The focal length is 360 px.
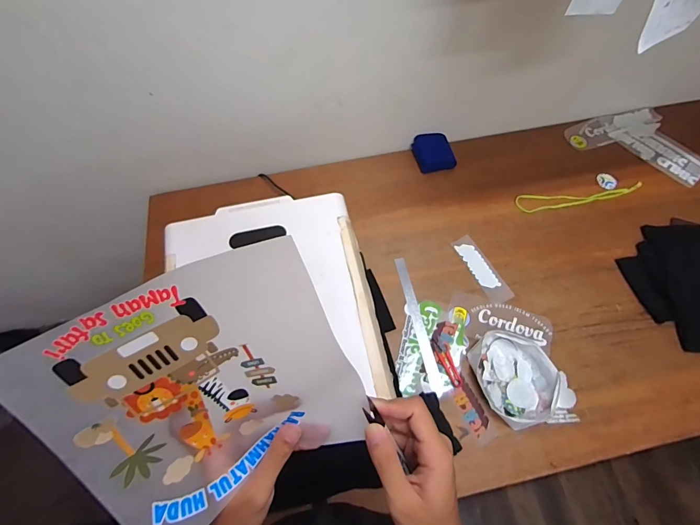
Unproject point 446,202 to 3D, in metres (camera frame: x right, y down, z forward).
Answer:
(0.274, -0.171, 1.016)

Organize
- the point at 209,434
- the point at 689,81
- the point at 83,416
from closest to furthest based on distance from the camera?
1. the point at 83,416
2. the point at 209,434
3. the point at 689,81

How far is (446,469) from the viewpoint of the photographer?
27.4 centimetres

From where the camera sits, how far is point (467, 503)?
1.32 metres

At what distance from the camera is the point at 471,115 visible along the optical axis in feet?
3.51

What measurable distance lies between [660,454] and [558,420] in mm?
1153

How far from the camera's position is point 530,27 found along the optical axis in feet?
2.91

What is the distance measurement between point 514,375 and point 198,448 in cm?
70.6

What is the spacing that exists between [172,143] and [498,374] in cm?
96.9

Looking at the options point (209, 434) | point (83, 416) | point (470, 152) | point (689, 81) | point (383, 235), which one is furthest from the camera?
point (689, 81)

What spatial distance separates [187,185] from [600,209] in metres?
1.19

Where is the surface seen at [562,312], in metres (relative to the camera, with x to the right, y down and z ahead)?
(0.524, 0.123, 0.877)

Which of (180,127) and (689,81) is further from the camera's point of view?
(689,81)

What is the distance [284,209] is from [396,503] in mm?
637

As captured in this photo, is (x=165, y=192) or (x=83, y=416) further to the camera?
(x=165, y=192)

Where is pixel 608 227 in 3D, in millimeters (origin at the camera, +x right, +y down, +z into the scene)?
(710, -97, 979)

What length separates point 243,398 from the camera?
0.29 m

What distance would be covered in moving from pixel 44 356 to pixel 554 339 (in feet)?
3.06

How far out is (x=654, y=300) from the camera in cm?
89.3

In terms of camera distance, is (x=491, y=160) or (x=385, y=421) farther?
(x=491, y=160)

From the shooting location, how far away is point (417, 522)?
10.56 inches

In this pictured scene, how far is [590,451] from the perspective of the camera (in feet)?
2.41

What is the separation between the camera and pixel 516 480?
733mm
